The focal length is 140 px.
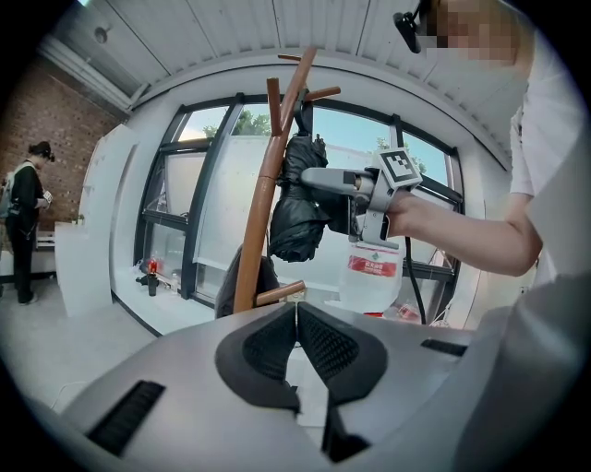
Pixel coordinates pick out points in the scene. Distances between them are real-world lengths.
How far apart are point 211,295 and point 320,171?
1406 millimetres

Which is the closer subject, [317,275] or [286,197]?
[286,197]

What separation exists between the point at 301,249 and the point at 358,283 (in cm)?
42.0

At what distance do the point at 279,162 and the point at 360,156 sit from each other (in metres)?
1.219

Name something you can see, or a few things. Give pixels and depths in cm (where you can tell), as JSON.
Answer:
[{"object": "hanging umbrella", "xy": [297, 207], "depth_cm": 20.0}, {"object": "person", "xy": [23, 217]}, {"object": "rack", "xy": [263, 197], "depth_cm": 19.9}]

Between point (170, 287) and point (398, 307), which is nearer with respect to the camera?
point (170, 287)

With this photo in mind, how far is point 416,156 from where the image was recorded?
1077mm

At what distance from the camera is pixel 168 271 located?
3.902ft

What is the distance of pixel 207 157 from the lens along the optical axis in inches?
41.18

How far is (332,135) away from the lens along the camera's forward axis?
111.4 cm

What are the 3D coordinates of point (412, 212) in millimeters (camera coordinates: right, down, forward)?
(171, -32, 169)

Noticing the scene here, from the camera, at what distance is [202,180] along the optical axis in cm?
103.8

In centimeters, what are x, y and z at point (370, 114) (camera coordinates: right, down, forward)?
(77.3, -124.5, 106.9)

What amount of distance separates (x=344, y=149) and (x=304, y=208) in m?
1.223

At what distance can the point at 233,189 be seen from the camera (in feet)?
3.653

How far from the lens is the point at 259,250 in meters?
0.205

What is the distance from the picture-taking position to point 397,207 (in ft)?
0.584

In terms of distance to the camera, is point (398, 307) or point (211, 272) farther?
point (398, 307)
